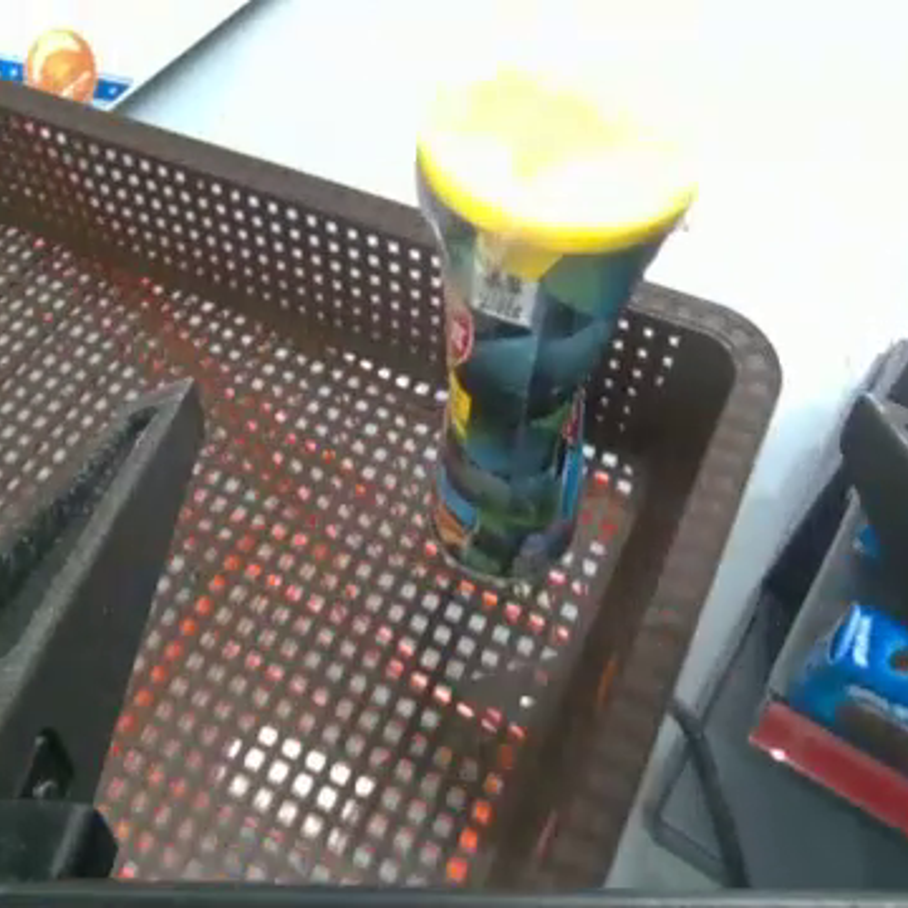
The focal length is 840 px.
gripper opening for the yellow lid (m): 0.067
